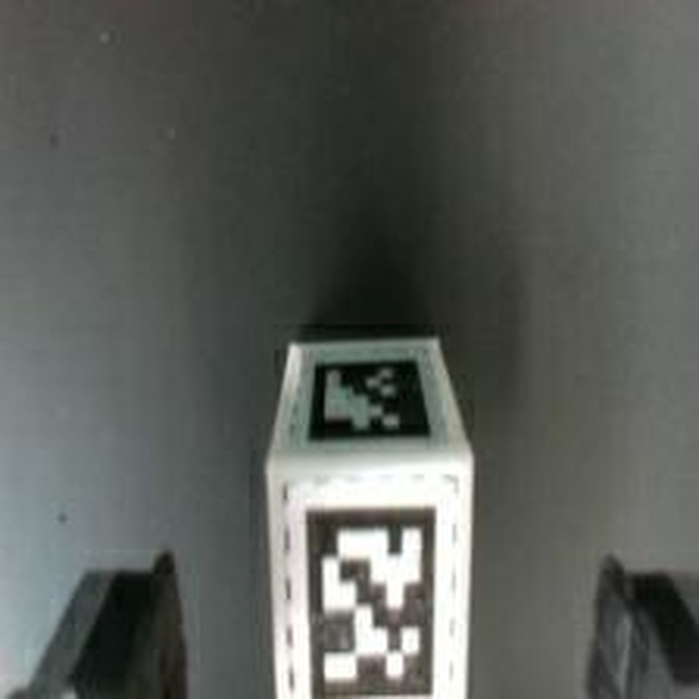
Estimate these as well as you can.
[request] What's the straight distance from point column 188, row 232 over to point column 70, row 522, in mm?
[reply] Close to 47 millimeters.
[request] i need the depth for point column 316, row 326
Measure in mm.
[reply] Roughly 101 millimeters.
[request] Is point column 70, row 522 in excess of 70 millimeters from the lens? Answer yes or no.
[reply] Yes.
